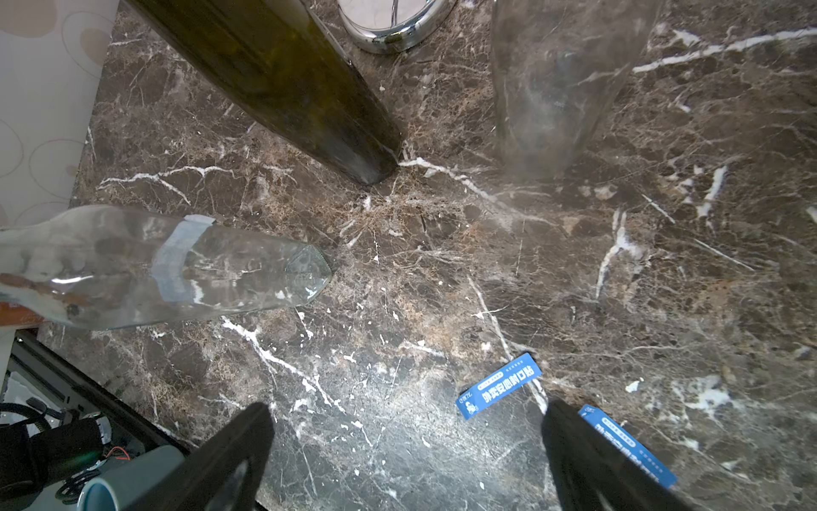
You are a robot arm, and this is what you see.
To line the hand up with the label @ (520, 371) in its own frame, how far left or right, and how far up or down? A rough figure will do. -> In the end effector's frame, pointing the fingers straight at the label @ (520, 371) calls for a shift of 10 centimetres right and 11 centimetres down.
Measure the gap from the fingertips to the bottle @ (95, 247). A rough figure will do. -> From the fingertips, the distance to the bottle @ (95, 247) comes to 18 centimetres.
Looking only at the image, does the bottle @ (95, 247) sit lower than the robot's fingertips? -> No.
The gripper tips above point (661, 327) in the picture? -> No.
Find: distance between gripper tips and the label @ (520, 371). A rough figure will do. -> The separation between the fingertips and the label @ (520, 371) measures 19 centimetres.
